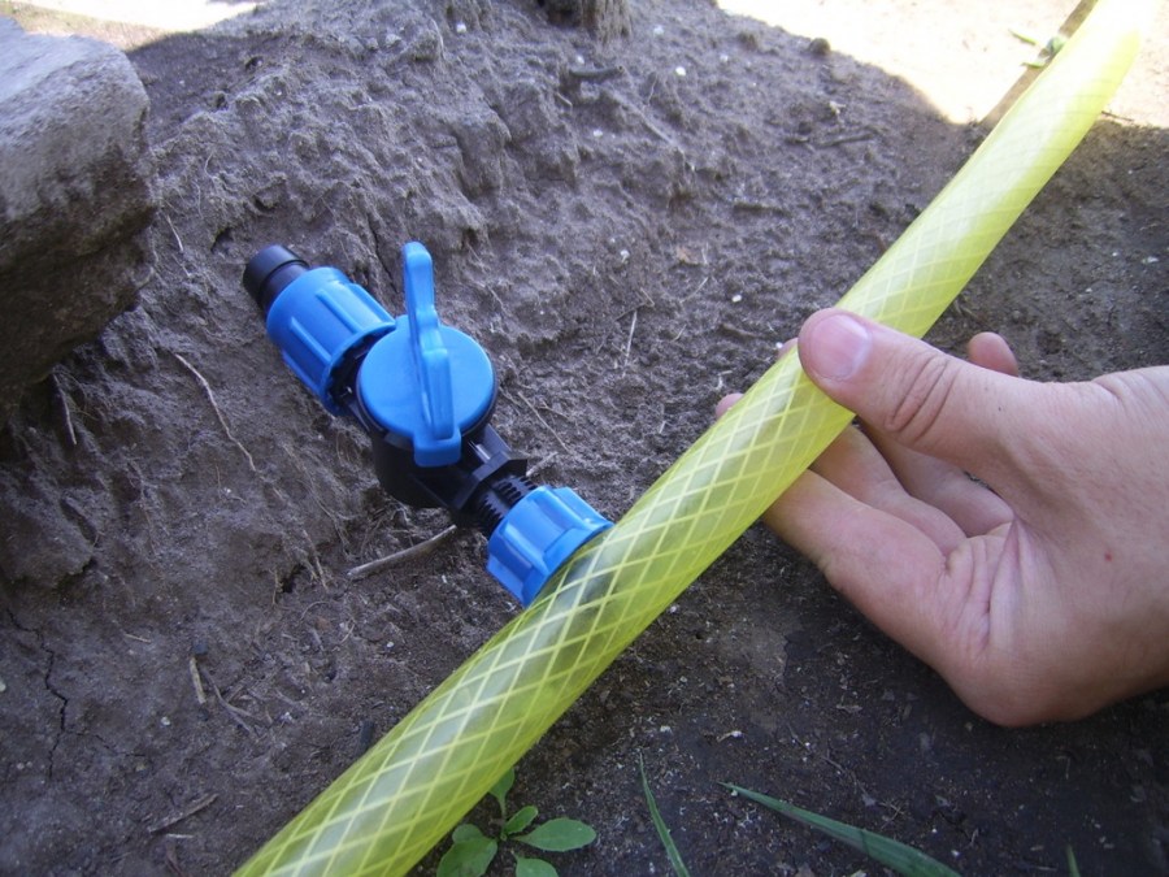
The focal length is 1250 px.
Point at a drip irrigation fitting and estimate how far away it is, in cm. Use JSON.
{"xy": [420, 407], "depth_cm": 25.7}
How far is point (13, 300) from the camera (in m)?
0.24
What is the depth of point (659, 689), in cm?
27.7
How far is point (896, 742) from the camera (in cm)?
26.9
